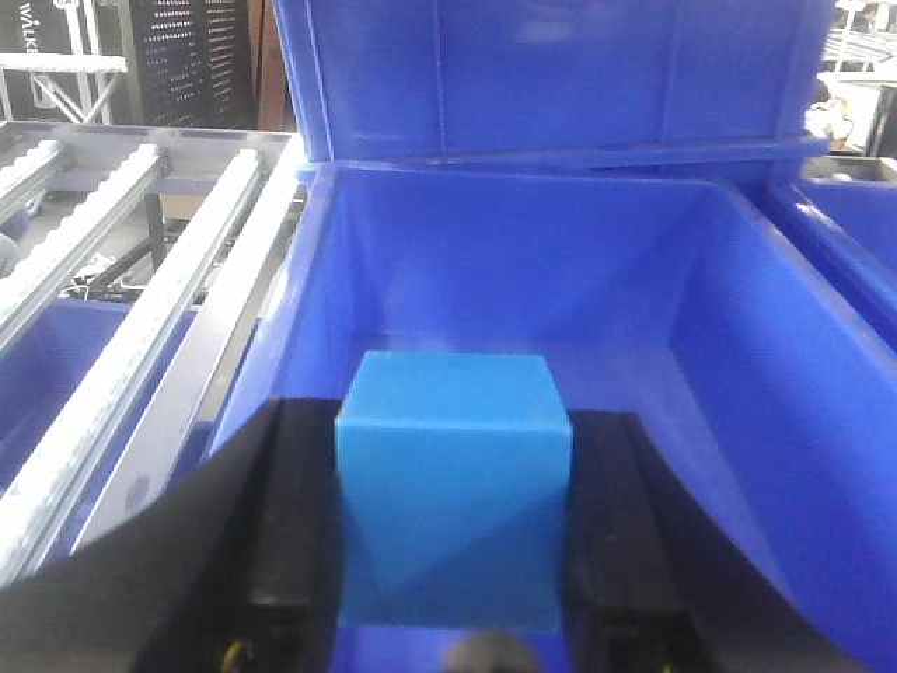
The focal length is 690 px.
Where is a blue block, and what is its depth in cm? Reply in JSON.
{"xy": [453, 490], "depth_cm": 10.2}
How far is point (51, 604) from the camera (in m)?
0.063
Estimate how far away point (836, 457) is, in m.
0.415
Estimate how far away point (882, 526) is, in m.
0.373
